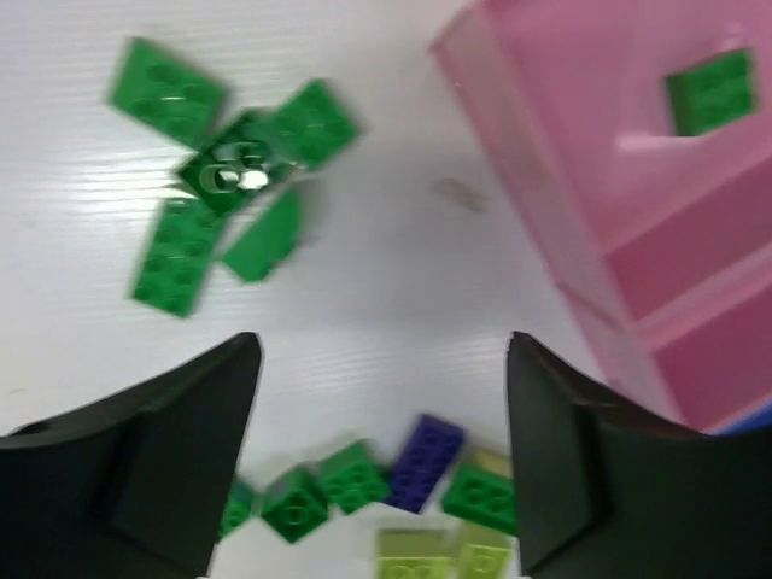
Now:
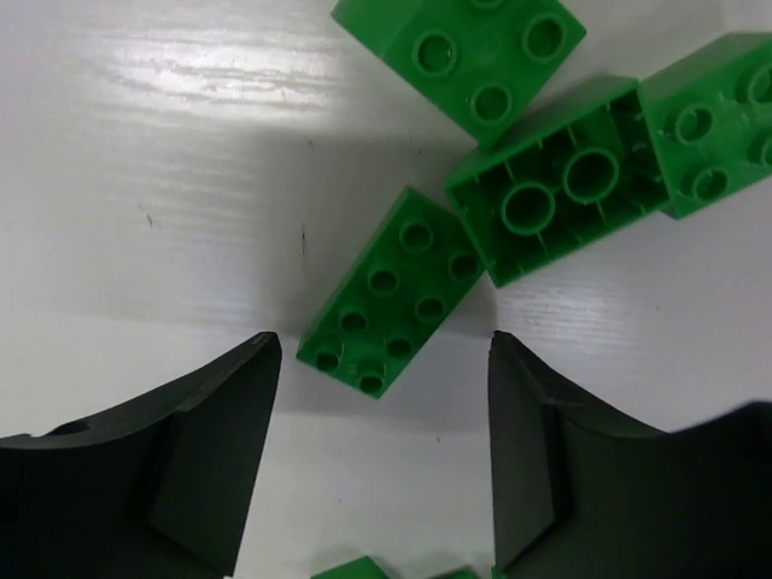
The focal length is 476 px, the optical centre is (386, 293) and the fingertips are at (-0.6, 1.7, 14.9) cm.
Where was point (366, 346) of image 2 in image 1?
[165, 280]
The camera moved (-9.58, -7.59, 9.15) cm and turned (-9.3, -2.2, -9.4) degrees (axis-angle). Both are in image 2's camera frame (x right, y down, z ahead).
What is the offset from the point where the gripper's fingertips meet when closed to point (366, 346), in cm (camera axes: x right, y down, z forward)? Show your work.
Match in image 1: (165, 280)
Lens distortion: small
Without the rotation = (165, 280) rotated by (9.3, 2.2, 9.4) degrees = (193, 168)
Disparity in y = 168 - 346 = -178 px
Pixels from centre = 168 - 293 = -125 px
Depth = (focal length · move down - pixels from centre · move ahead) / disparity = (476 · (-7.59) - (-125) · 9.15) / (-178) = (-3612.84 - (-1143.75)) / (-178) = -2469.09 / (-178) = 13.9 cm
Right of the camera = (x - centre x) · depth / focal length = (366 - 386) · 13.9 / 476 = -0.6 cm
Down from the camera = (y - centre y) · depth / focal length = (346 - 293) · 13.9 / 476 = 1.5 cm
Offset = (right, down, depth) - fingertips = (-0.6, 1.5, 13.9) - (-0.6, 1.7, 14.9) = (0.0, -0.2, -1.0) cm
Between the fingers? yes
